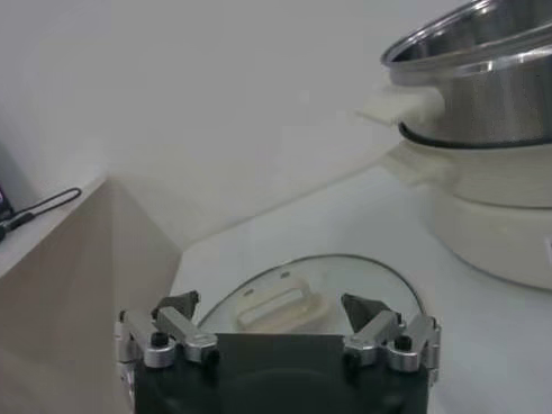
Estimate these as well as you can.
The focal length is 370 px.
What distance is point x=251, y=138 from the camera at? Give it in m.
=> It's roughly 0.661 metres from the lens.
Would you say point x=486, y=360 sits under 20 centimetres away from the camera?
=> Nope
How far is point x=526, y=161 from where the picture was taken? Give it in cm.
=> Point x=526, y=161 sits about 27.1 centimetres away.
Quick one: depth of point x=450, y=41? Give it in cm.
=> Point x=450, y=41 sits about 41.7 centimetres away.
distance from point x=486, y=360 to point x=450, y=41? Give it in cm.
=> Roughly 32.8 centimetres.
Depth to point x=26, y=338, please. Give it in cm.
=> Roughly 80.0 centimetres from the viewpoint.
